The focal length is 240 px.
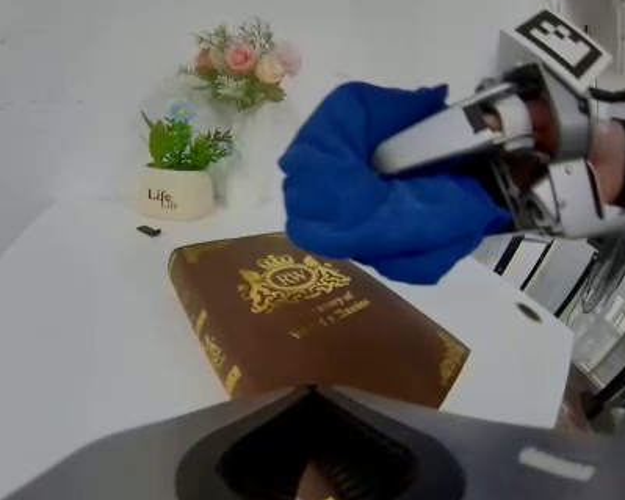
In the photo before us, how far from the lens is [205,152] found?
323 mm

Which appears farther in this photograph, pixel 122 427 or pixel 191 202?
pixel 191 202

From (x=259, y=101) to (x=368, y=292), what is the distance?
1.137 feet

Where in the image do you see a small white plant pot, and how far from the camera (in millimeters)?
[177,193], 317 millimeters

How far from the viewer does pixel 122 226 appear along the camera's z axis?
279 mm

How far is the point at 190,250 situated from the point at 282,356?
0.127 metres

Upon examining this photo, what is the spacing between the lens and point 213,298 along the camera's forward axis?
148 mm

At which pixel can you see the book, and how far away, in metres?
(315, 331), 0.144 metres

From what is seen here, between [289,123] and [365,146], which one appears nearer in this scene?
[365,146]

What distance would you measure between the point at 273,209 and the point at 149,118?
0.285 m

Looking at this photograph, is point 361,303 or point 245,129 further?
point 245,129

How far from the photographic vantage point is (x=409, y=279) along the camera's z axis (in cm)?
14.1

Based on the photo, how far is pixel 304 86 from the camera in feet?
1.460

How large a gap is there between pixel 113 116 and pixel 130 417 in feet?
1.469

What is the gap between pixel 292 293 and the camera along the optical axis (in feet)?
0.564

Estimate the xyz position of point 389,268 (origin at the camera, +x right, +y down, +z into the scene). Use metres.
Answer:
(0.047, 0.011, 0.141)

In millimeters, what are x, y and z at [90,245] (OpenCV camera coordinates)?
(-269, -12, 221)

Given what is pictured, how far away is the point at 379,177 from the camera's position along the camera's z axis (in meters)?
0.149

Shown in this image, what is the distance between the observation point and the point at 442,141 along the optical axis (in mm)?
124
